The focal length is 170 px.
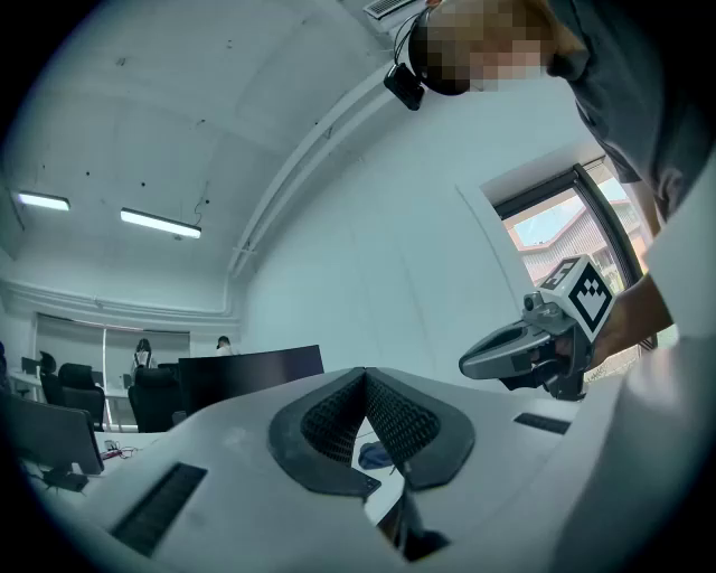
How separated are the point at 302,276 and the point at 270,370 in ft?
3.910

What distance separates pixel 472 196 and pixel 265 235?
9.262 ft

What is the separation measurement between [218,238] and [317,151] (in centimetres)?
238.1

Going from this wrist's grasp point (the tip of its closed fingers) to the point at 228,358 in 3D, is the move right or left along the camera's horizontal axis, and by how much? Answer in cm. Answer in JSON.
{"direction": "left", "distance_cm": 48.7}

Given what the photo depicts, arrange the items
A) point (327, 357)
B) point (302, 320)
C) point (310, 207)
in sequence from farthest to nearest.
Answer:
point (310, 207), point (302, 320), point (327, 357)

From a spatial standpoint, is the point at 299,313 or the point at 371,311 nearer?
the point at 371,311

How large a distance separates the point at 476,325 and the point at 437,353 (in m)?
0.235

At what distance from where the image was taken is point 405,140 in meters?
1.101

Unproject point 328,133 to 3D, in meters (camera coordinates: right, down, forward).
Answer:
(-0.300, -1.438, 1.251)

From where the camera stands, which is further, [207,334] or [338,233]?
[207,334]

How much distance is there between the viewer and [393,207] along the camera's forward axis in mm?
1093

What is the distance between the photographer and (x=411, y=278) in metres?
0.945

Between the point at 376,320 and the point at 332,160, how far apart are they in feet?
5.995

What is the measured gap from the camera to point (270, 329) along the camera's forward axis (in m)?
2.027

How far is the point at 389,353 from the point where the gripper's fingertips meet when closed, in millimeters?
926

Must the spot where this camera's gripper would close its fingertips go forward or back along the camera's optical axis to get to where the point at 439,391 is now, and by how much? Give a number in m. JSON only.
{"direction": "back", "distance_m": 0.038}

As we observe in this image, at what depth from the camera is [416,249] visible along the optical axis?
3.106 feet

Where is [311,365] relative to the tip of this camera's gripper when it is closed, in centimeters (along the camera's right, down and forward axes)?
(-23.9, 32.2, 63.3)

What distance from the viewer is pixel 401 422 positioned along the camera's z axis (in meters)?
0.070

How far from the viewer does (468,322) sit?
0.718 m

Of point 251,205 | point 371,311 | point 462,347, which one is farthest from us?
point 251,205

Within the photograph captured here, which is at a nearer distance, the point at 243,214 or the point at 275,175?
the point at 275,175

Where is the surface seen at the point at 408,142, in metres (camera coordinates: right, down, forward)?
(0.386, -1.147, 1.076)

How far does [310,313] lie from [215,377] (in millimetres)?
1078

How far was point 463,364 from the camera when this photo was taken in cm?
17.4

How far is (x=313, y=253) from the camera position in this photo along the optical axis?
161.3 centimetres

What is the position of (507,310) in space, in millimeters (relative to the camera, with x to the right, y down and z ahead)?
(658, 108, 612)
